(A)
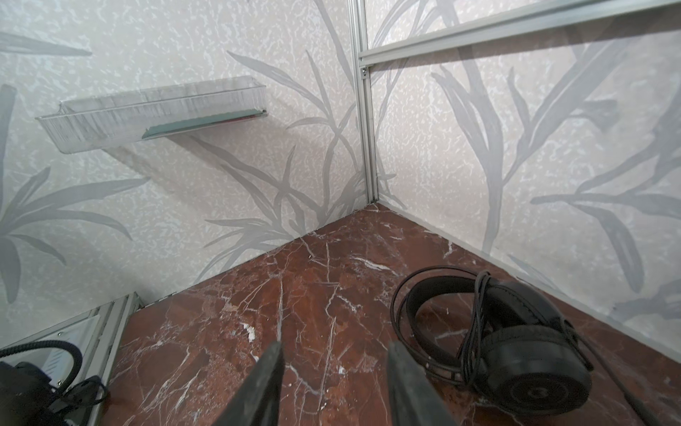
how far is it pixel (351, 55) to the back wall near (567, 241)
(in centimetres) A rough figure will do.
Roughly 62 centimeters.
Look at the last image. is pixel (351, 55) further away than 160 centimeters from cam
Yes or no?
no
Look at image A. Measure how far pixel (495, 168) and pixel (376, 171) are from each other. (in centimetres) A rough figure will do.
I get 38 centimeters.
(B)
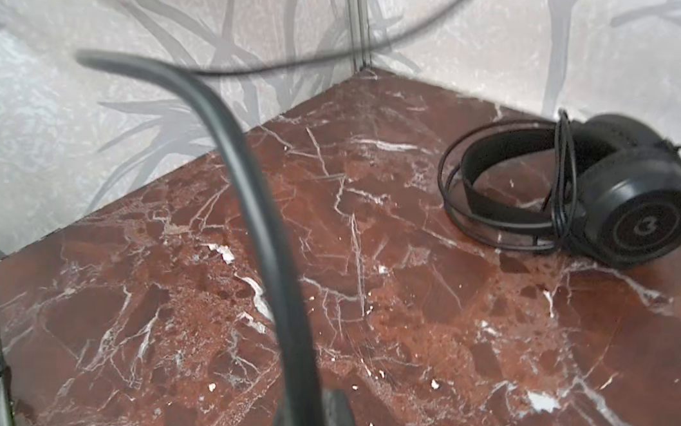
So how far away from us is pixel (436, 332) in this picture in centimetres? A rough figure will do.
Estimated at 41 centimeters.
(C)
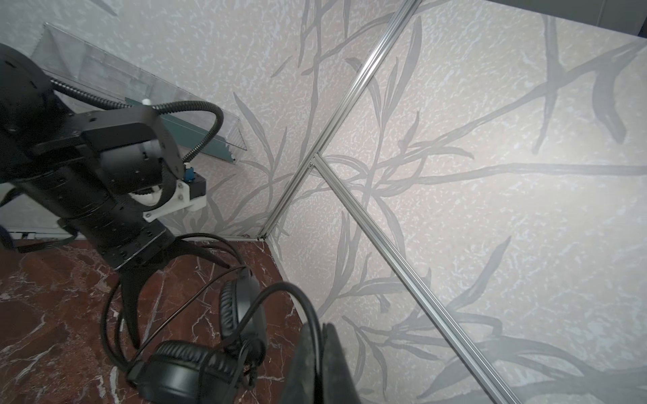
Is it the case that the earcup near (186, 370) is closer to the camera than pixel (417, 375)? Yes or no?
yes
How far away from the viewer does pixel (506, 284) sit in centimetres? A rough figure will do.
46 centimeters.
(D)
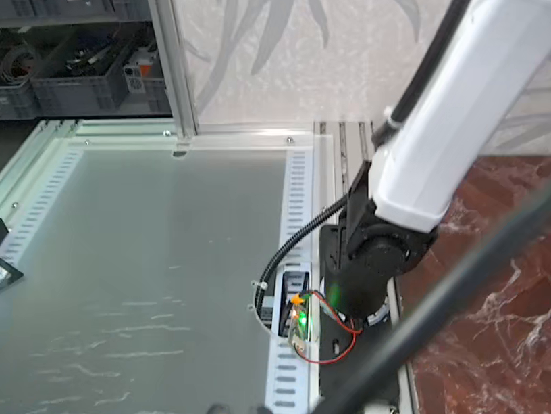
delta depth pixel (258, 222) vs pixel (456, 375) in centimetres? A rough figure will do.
It's 14 centimeters farther away.
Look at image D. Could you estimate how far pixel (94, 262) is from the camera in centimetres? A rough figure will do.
About 56 centimeters.
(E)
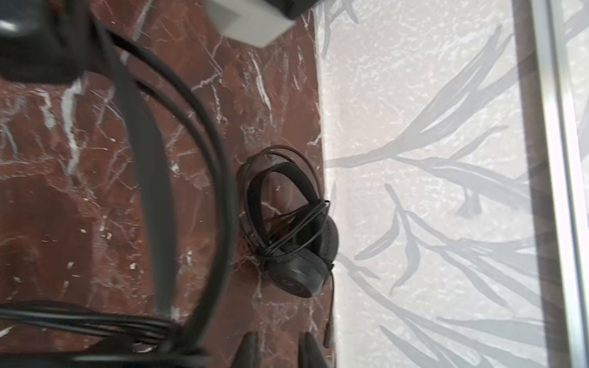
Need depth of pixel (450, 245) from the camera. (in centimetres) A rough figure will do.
52 centimeters from the camera.
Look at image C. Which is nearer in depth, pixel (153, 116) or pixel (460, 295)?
Pixel (153, 116) is closer.
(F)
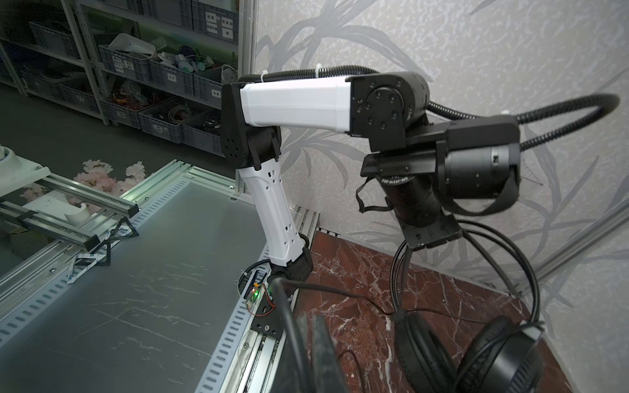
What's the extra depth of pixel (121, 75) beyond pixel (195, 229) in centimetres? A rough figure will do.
Depth difference is 129 centimeters.
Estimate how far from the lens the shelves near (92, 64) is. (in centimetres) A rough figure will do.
Maybe 203 centimeters.
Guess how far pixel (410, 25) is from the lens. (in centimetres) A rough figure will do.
I'd say 48 centimeters.
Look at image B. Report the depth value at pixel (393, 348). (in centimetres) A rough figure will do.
Its depth is about 40 centimeters.
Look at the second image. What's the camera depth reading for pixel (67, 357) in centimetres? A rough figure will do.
43 centimeters, roughly.
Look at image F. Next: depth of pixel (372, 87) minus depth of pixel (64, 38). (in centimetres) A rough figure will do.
Around -173 centimeters, I think.
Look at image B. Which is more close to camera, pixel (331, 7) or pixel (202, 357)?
Should be pixel (202, 357).
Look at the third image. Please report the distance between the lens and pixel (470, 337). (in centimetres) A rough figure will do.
49 centimeters, roughly.
